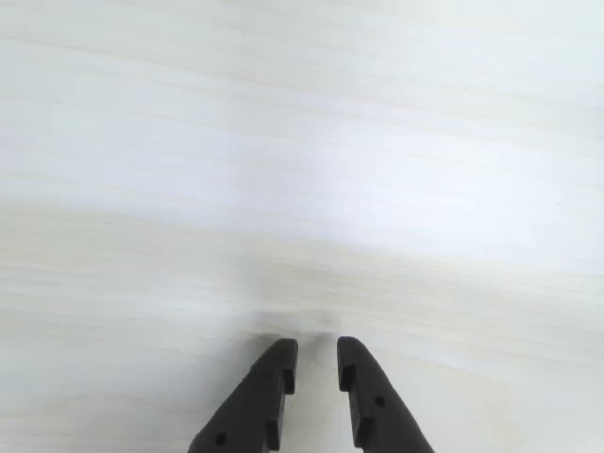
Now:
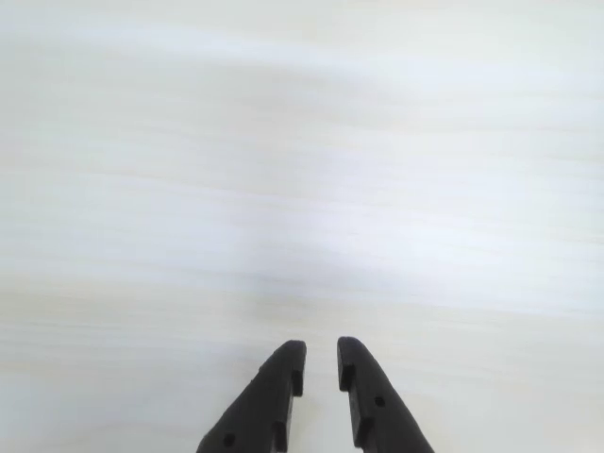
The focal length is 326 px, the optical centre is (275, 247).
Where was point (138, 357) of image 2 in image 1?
[125, 282]
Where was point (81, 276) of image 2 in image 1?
[50, 178]
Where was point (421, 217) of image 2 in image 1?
[495, 124]
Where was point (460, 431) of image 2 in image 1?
[506, 386]
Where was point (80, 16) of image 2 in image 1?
out of view
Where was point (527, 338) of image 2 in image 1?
[598, 284]
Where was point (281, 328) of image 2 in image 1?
[303, 258]
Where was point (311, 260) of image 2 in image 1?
[347, 173]
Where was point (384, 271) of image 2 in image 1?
[439, 193]
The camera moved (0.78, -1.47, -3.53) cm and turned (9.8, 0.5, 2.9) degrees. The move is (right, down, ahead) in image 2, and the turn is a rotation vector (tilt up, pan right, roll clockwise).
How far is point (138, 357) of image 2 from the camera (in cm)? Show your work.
Same point in image 1: (125, 282)
Lens distortion: small
Corrected for the turn = (125, 282) rotated by (-9.8, -0.5, -2.9) degrees = (120, 348)
Shift in x = 120 - 138 = -18 px
Pixels from centre = 120 - 275 = -155 px
Depth = (focal length * move right - pixels from centre * move ahead) / shift = (326 * 0.78 - (-155) * (-3.53)) / (-18) = (254.28 - 547.15) / (-18) = -292.87 / (-18) = 16.3 cm
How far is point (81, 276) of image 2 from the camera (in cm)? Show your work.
Same point in image 1: (50, 178)
Lens distortion: small
Corrected for the turn = (50, 178) rotated by (-9.8, -0.5, -2.9) degrees = (48, 246)
Shift in x = 48 - 81 = -33 px
Pixels from centre = 48 - 275 = -227 px
Depth = (focal length * move right - pixels from centre * move ahead) / shift = (326 * 0.78 - (-227) * (-3.53)) / (-33) = (254.28 - 801.31) / (-33) = -547.03 / (-33) = 16.6 cm
